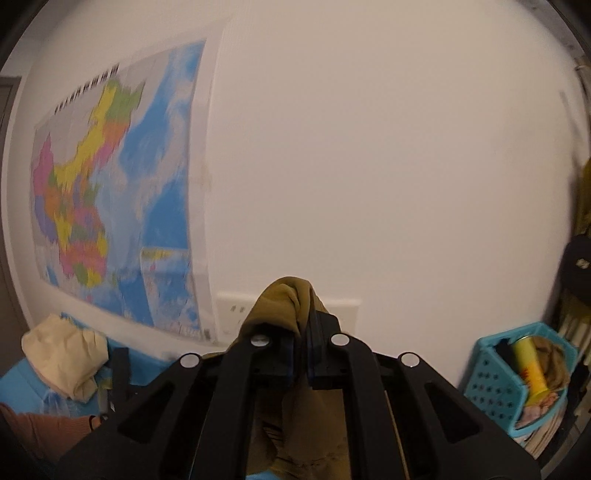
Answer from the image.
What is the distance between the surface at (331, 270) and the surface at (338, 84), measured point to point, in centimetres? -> 28.1 centimetres
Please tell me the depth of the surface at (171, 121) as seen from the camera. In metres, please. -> 0.307 metres
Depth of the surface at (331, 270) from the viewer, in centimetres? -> 32.3 centimetres
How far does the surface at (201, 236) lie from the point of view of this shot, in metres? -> 0.348 metres
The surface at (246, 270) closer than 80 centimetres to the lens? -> yes
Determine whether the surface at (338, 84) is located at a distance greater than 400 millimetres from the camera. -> no
